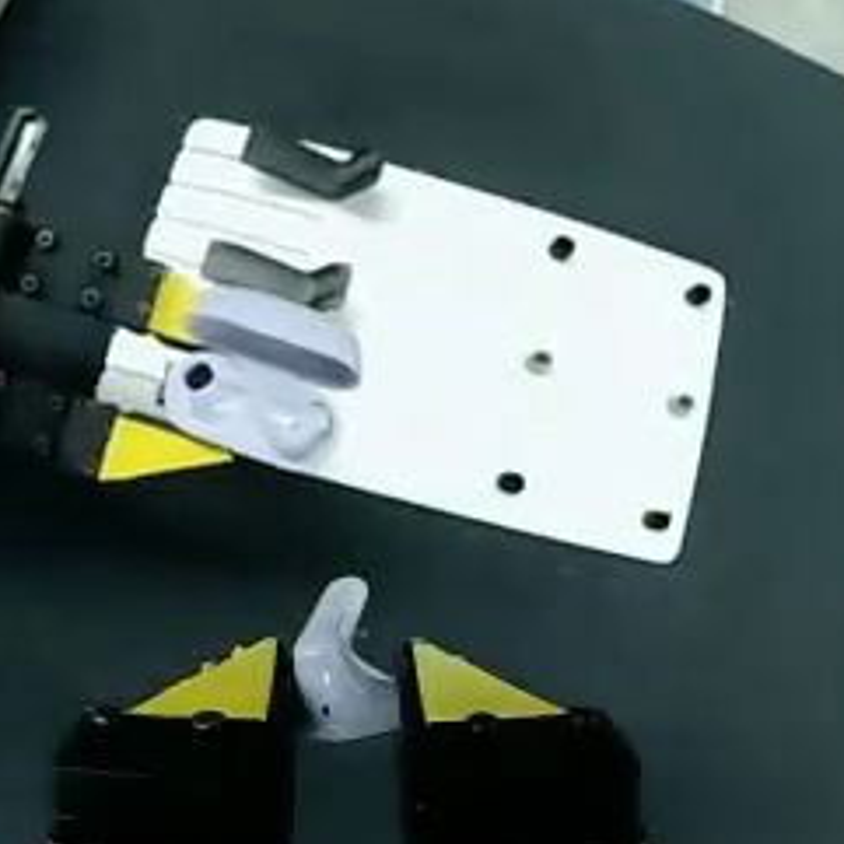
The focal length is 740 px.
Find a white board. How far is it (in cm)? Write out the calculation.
Pixel: (537, 348)
Endpoints: (388, 494), (468, 189)
Size in the image = sqrt((468 - 388)^2 + (494 - 189)^2) = 315 px
True size: about 15.8 cm
Depth = focal length * true size / size in the image = 740 * 15.8 / 315 = 37.1 cm
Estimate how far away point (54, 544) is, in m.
0.34
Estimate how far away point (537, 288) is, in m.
0.36
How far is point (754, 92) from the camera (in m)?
0.40
